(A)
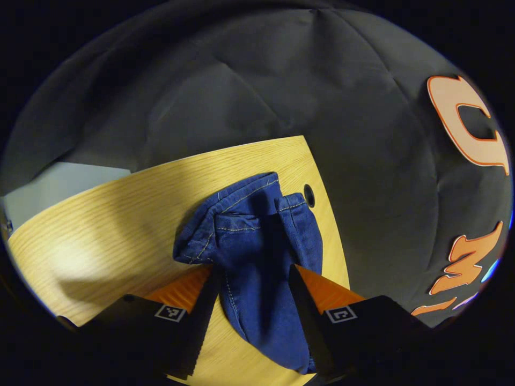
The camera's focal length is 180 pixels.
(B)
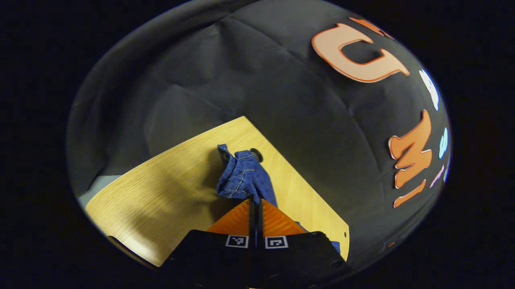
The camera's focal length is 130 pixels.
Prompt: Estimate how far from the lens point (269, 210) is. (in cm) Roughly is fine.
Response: 11 cm

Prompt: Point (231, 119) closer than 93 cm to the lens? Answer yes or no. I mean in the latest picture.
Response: yes

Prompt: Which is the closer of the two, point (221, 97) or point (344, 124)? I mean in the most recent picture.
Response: point (344, 124)

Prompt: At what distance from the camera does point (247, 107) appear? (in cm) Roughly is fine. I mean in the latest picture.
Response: 47 cm

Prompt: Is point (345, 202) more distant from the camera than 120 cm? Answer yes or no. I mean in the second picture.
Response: no

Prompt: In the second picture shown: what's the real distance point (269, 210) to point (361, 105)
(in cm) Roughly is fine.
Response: 46 cm

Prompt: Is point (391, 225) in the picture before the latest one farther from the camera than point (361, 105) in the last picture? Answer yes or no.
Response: yes

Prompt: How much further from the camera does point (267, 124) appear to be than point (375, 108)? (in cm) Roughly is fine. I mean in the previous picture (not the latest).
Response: 17 cm

